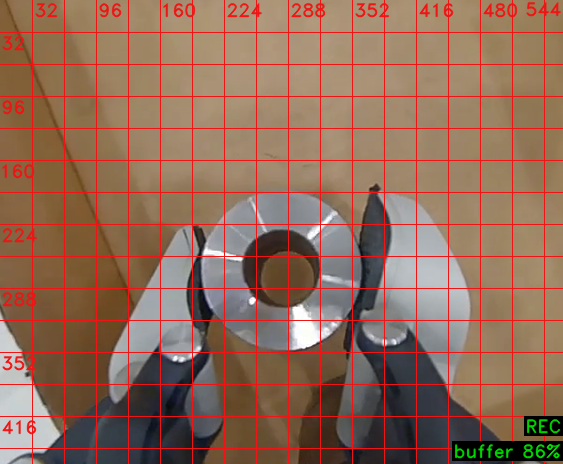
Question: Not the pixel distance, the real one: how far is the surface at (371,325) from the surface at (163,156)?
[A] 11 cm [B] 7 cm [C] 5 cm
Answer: A

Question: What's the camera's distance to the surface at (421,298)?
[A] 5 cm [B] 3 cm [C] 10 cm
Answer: C

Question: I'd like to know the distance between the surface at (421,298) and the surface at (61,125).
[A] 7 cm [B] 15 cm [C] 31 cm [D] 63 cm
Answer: B

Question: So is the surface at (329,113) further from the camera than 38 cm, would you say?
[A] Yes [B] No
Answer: B

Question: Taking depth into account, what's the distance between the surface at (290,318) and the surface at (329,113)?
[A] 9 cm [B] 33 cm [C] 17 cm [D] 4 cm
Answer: A

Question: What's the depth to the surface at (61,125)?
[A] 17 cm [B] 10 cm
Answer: A

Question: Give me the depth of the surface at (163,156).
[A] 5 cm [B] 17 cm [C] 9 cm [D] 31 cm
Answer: B

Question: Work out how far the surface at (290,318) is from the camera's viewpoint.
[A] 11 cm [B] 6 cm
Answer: A

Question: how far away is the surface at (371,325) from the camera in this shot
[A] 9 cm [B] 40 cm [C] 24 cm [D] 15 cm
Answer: A

